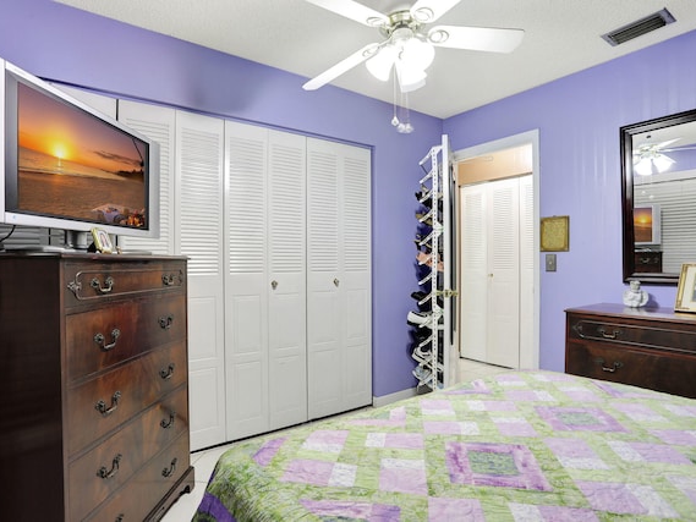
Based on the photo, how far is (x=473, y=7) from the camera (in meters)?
2.14

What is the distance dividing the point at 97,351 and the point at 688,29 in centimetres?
347

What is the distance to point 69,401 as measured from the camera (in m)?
1.26

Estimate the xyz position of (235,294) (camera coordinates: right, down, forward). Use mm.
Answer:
(-755, 222, 2698)

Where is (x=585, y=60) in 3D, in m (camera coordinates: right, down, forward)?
(1.60, -1.35, 2.78)

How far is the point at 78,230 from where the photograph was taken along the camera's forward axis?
1663mm

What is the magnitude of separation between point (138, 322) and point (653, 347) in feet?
8.58

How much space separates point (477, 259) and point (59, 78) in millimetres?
4216

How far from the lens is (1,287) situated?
1.28m

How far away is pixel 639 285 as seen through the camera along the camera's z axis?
8.54 ft

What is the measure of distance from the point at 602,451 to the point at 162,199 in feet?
7.88

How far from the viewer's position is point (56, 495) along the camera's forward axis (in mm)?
1230

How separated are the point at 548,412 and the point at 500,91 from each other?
274 cm

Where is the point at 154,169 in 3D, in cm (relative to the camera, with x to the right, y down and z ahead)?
(-105, -50, 217)

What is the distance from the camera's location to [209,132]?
103 inches

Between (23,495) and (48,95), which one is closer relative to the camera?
(23,495)

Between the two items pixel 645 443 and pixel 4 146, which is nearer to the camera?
pixel 645 443

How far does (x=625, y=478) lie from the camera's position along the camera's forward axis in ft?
3.07

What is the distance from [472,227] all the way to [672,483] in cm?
414

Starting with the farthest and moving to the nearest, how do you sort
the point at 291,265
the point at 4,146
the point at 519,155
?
the point at 519,155 → the point at 291,265 → the point at 4,146

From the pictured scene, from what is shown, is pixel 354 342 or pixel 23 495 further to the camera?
pixel 354 342

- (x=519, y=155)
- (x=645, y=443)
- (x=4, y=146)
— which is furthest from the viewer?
(x=519, y=155)

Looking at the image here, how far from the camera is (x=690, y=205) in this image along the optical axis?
2501 mm
